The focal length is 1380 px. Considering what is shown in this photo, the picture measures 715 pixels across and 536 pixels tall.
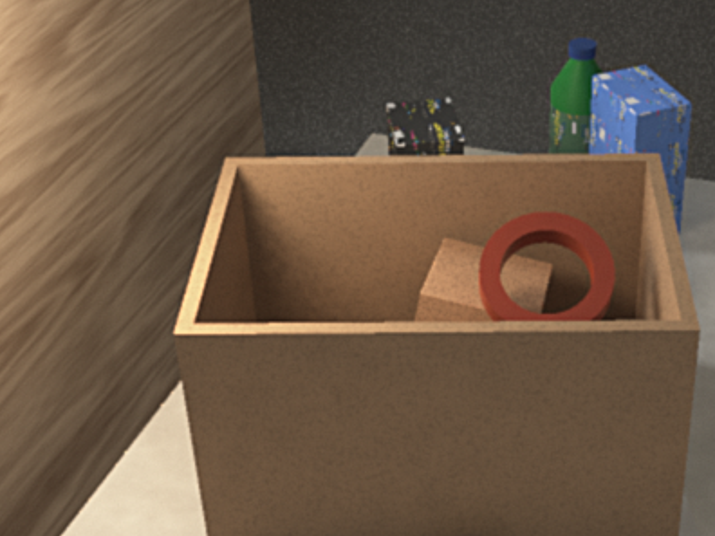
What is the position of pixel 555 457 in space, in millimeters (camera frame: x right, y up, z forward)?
(152, -146, 1054)

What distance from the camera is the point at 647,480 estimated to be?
106.1cm

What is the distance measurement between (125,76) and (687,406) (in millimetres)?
714

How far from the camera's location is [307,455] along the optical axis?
3.505 feet

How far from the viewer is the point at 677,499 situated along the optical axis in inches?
42.11

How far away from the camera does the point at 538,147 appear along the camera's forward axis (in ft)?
9.69

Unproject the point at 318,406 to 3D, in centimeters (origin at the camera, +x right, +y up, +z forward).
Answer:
(-2.9, -10.5, 104.1)

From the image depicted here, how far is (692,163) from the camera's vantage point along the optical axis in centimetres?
286.2

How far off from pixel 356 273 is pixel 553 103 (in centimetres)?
38.3

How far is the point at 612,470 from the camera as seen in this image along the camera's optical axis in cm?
105.7

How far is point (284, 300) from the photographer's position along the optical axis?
1293mm

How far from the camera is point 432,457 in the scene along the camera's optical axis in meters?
1.06

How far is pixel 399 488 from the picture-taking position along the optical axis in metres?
1.08

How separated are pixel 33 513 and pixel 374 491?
478mm

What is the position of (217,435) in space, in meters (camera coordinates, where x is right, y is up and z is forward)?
(-0.107, -0.128, 1.063)
